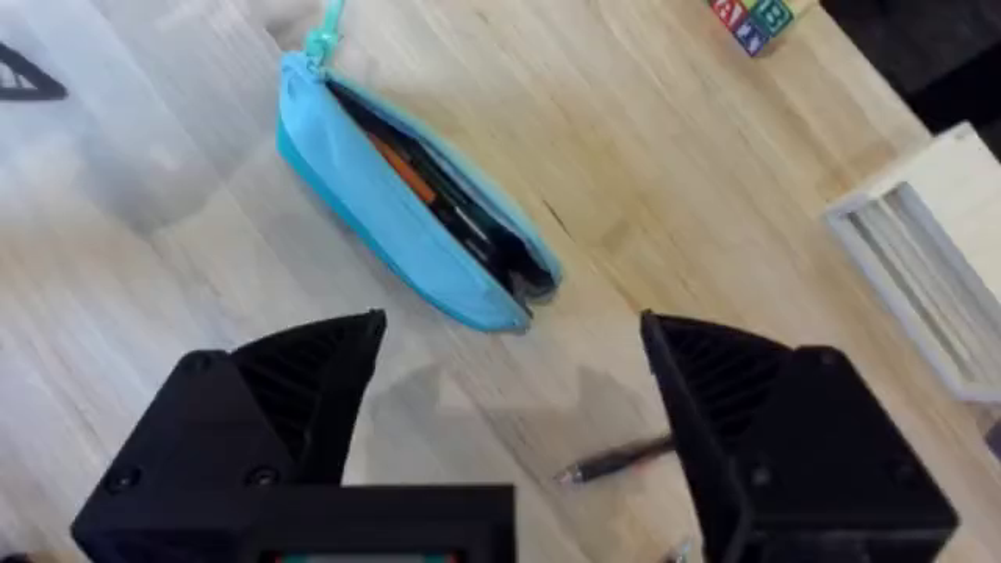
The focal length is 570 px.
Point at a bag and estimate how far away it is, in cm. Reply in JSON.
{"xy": [404, 197], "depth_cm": 35.0}
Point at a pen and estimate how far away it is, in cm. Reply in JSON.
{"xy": [637, 452], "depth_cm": 40.6}
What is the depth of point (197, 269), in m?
0.40
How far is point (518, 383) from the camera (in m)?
0.41
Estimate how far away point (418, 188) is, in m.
0.39
